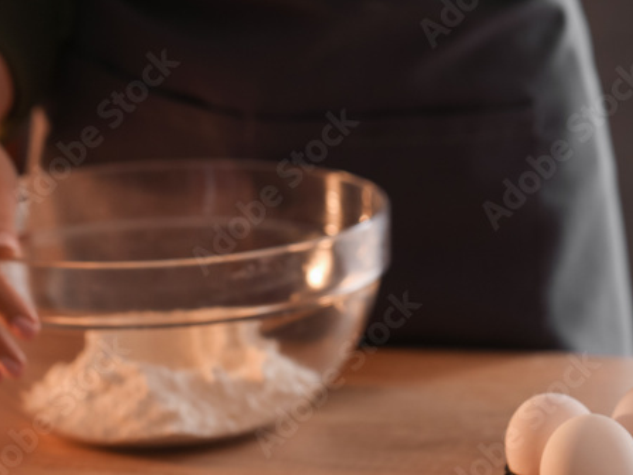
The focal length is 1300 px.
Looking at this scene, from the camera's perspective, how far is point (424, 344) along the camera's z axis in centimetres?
120

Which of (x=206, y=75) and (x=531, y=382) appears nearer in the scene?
(x=531, y=382)

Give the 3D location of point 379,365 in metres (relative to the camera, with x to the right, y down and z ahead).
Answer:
(0.05, 0.11, 1.08)

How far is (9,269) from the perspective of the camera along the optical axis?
930mm

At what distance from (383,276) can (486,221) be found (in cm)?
11

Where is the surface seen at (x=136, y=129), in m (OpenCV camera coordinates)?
(-0.17, -0.10, 1.25)

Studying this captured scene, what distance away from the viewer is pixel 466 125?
118 cm

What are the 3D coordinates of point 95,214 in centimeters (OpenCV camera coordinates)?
(-19, -2, 112)

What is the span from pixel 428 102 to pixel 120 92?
297 mm

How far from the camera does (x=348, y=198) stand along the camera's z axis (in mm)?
1058

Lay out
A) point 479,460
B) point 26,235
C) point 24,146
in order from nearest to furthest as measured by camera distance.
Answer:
1. point 479,460
2. point 26,235
3. point 24,146

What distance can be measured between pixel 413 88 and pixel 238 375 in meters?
0.37

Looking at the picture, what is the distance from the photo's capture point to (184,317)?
0.91m

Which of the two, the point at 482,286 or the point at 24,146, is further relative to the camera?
the point at 24,146

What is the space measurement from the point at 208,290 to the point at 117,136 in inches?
16.1

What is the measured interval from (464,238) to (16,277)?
1.40 ft

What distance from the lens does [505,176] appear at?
1.19 metres

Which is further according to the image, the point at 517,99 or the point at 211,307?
the point at 517,99

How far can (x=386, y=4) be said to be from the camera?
1.16 m

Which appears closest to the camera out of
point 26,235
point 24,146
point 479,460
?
point 479,460

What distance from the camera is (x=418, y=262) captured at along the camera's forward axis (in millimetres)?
1189

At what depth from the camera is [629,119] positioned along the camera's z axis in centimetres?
279

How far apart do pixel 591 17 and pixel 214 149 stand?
175 centimetres
